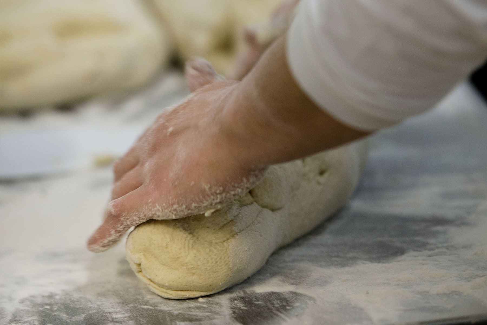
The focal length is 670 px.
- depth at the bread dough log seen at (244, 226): 54 cm
